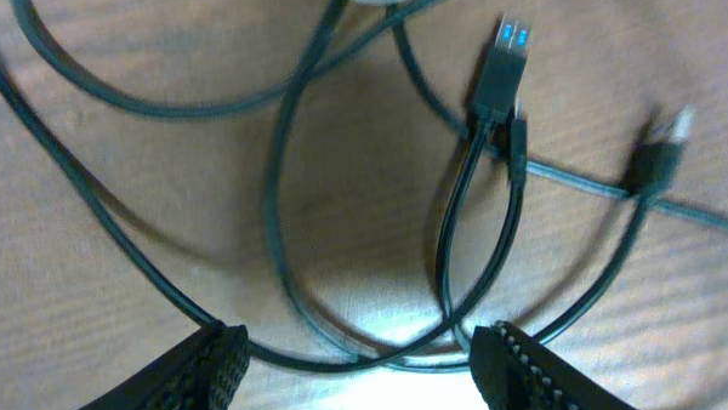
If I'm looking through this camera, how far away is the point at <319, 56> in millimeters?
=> 154
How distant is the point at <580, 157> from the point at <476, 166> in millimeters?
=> 41
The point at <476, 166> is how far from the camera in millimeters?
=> 150
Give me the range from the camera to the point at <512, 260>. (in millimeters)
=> 151
